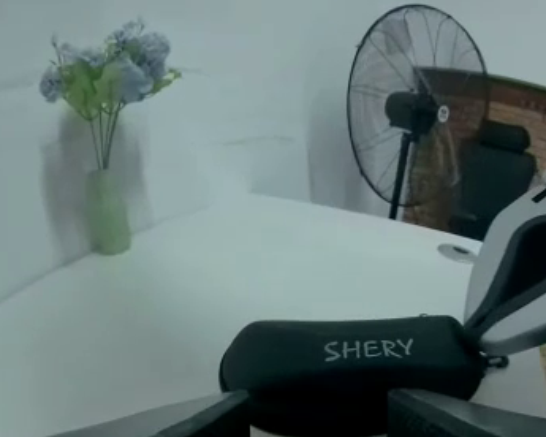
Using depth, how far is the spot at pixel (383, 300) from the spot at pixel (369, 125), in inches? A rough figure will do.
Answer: roughly 29 in
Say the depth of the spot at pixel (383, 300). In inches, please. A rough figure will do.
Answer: roughly 9 in
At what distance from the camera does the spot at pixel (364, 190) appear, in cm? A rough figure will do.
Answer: roughly 137 cm
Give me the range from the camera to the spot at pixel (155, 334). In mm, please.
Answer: roughly 193 mm
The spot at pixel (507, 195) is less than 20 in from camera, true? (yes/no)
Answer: no
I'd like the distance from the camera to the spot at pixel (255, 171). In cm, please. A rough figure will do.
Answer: roughly 67 cm
